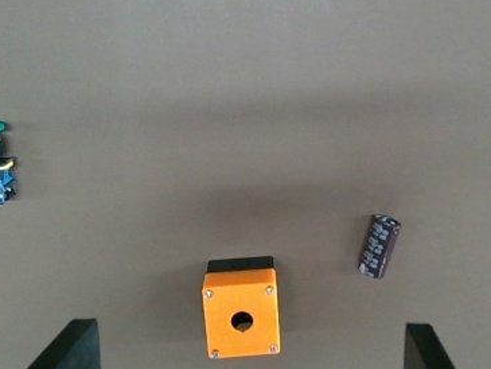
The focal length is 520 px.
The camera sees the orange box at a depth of five hundred four millimetres.
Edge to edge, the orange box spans seventy-two millimetres.
